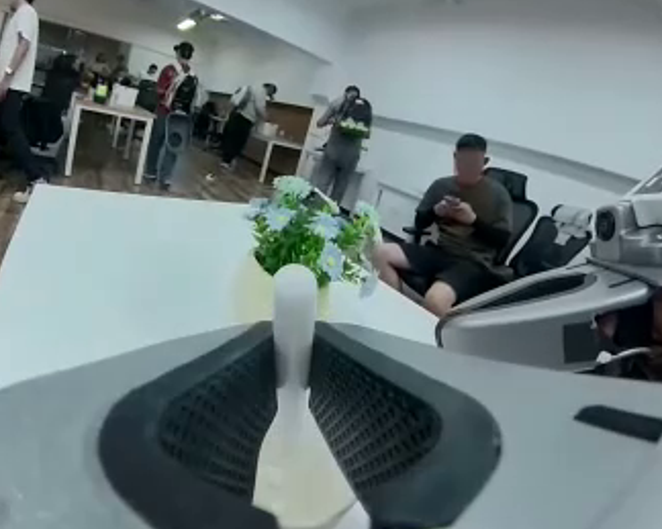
Which is nearest the camera out of the spot at column 223, row 291 and the spot at column 135, row 205? Answer: the spot at column 223, row 291
Which is nearest the camera out of the spot at column 558, row 333 and the spot at column 366, row 186? Answer: the spot at column 558, row 333
From this vantage point, how far off is the spot at column 407, row 72? Answer: about 3.30 m
In the actual world, the spot at column 466, row 92 is how far from the spot at column 223, row 291? Answer: about 3.50 m
Can you tell how far the spot at column 466, row 92 is from the camera? Answer: about 2.90 m
Looking at this photo, what's the depth of the spot at column 430, row 17? Answer: about 2.94 m
